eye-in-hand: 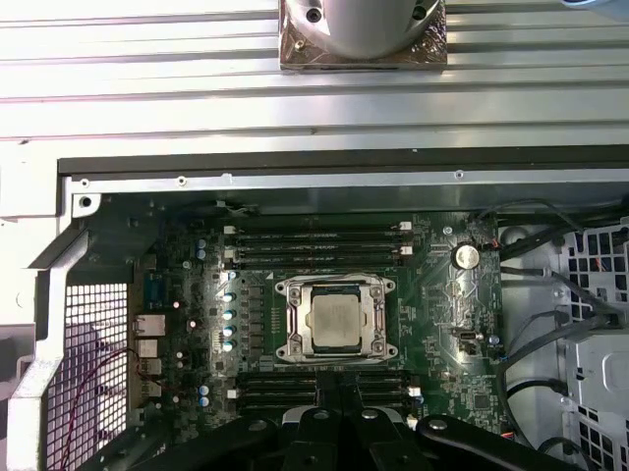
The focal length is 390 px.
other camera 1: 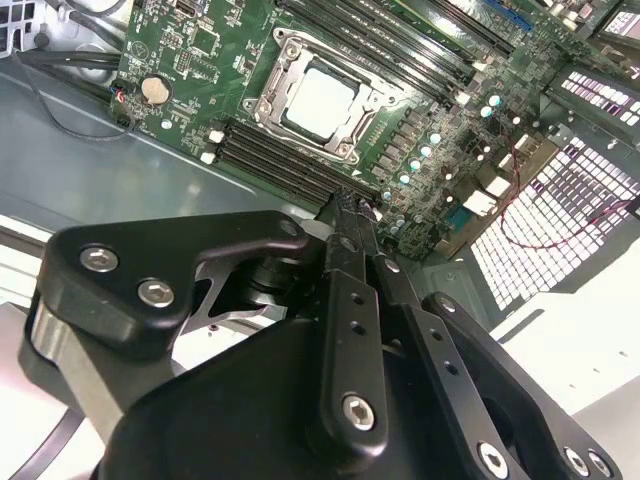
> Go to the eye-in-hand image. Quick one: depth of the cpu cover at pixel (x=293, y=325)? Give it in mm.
Estimated at 330 mm.
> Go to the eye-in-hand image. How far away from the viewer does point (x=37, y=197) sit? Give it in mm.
Somewhere near 196 mm.
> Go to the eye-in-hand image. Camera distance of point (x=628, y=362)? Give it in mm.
Somewhere near 247 mm.
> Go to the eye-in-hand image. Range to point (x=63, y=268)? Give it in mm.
Depth: 209 mm.
